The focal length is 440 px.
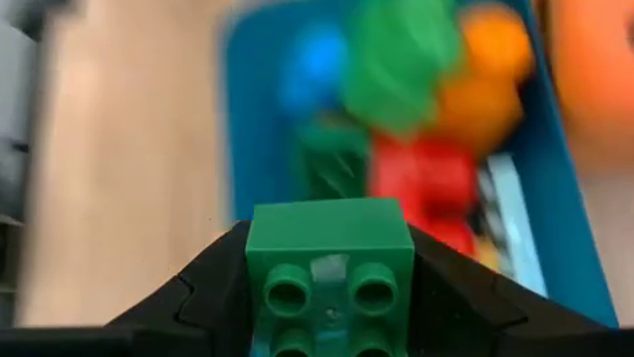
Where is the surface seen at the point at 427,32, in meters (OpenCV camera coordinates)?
(0.038, -0.051, 0.153)

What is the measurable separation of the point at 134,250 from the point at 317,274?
201mm

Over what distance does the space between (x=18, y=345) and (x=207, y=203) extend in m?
0.22

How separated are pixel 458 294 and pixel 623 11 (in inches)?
5.20

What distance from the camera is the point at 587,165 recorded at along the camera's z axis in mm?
214

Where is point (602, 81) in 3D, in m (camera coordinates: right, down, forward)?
(0.093, -0.032, 0.149)

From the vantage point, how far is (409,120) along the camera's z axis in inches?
6.54

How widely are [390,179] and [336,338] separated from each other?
3.53 inches

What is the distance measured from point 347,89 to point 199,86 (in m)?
0.13

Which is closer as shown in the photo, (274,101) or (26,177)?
(274,101)

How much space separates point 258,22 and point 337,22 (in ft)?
0.12

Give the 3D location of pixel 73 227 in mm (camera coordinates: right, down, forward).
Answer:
(-156, 32, 264)

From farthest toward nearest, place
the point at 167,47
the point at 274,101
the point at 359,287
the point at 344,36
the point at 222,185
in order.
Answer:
the point at 167,47
the point at 222,185
the point at 274,101
the point at 344,36
the point at 359,287

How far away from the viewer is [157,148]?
0.26 meters

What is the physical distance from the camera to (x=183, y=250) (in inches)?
9.66

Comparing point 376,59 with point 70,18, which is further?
point 70,18

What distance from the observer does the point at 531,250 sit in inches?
6.94

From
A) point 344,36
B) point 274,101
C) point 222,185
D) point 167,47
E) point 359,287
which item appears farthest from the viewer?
point 167,47

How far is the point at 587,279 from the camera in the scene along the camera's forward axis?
0.16 m

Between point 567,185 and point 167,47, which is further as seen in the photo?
point 167,47

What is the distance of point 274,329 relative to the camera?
8.8 cm

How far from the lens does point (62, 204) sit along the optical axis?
0.27 m

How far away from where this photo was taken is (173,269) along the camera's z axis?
0.800 ft
